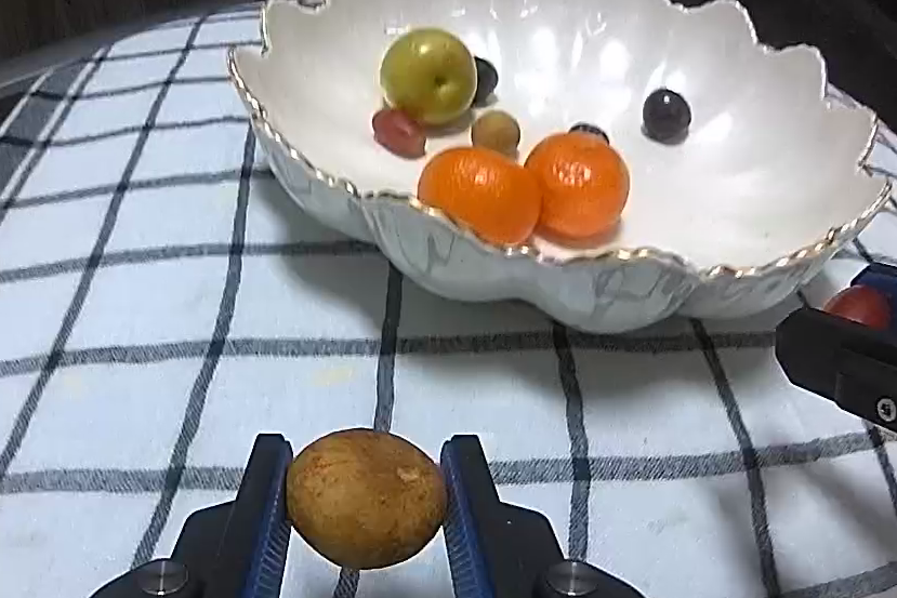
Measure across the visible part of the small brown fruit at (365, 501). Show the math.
True span ≈ 2.4 cm
Edges: (365, 429), (365, 568)
Span in the image = 568 − 429 = 139 px
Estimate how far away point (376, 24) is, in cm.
34.7
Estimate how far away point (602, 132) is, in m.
0.302
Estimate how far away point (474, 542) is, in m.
0.087
